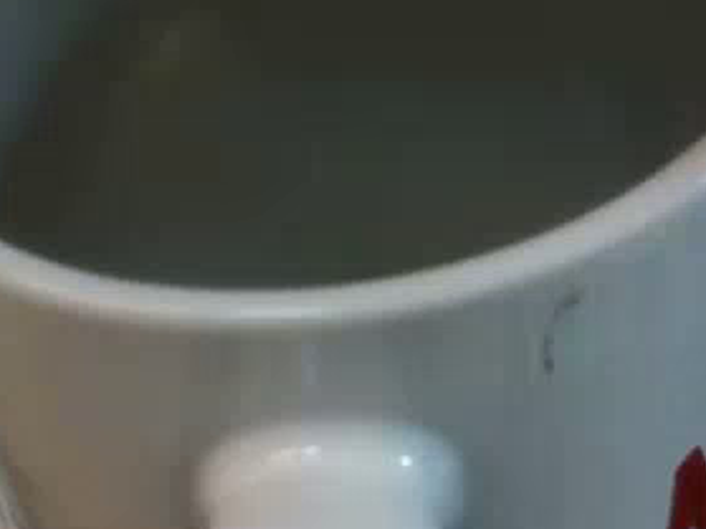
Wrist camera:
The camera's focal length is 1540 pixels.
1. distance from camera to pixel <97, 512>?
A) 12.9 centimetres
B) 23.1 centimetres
A
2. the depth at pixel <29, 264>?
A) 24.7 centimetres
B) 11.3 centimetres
B
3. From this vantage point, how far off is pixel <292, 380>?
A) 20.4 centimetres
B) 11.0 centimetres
B
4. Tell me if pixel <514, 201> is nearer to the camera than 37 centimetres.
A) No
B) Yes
B
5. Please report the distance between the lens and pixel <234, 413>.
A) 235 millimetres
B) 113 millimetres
B
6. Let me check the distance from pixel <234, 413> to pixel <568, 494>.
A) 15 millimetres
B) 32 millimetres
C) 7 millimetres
B
